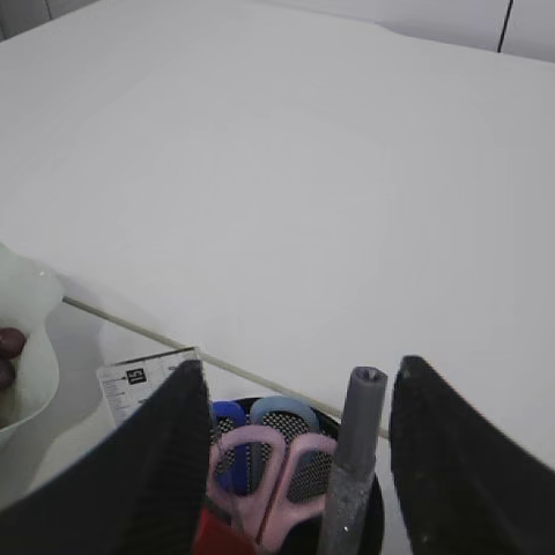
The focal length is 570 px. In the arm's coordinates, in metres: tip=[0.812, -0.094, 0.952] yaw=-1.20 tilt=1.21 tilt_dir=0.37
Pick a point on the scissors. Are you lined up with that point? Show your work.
Scissors: at (266, 515)
Spot straight below the gripper: (294, 546)
Offset right in the image ~ -0.009 m
Offset up in the image ~ 0.008 m
Image right, in the arm's axes = (cos(yaw), sin(yaw)) = (cos(-1.20), sin(-1.20)) = (0.362, -0.932)
Image up, in the arm's axes = (-sin(yaw), cos(yaw)) = (0.932, 0.362)
Move = offset right * image right + offset up * image up = -0.009 * (0.362, -0.932) + 0.008 * (0.932, 0.362) = (0.004, 0.011) m
Target = tip + move = (0.812, -0.094) + (0.004, 0.011) = (0.816, -0.083) m
Distance to move = sqrt(0.004**2 + 0.011**2) = 0.012 m
Lined up (within 0.02 m)? 0.012 < 0.02, so yes
